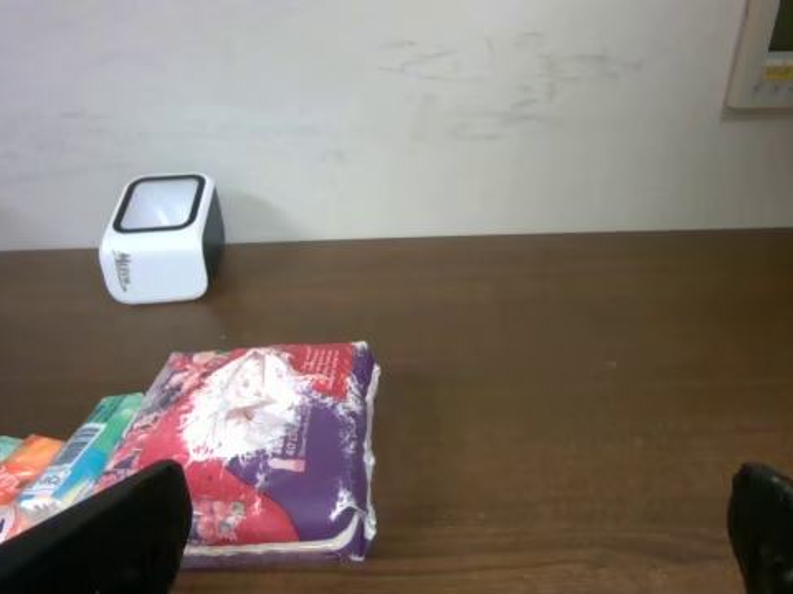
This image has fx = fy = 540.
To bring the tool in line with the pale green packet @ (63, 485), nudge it left.
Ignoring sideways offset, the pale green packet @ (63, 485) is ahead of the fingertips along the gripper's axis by 11.5 centimeters.
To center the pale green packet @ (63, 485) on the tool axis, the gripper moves 18.2 centimeters to the left and 11.2 centimeters down.
